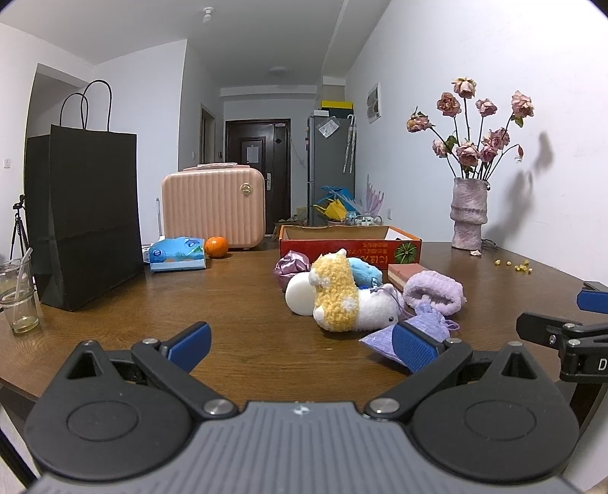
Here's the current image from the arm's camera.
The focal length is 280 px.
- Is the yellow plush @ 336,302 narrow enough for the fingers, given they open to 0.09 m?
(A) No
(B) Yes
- (B) Yes
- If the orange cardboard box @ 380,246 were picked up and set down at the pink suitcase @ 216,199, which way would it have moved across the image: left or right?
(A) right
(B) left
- (B) left
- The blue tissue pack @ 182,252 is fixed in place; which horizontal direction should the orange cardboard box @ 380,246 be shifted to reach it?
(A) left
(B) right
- (A) left
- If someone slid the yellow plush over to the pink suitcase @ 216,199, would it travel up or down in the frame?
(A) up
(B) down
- (A) up
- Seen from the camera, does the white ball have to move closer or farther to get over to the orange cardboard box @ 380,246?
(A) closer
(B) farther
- (B) farther
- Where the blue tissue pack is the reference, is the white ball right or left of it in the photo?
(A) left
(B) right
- (B) right
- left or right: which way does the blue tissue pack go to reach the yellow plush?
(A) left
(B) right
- (B) right
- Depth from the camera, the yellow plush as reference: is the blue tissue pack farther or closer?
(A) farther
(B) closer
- (A) farther
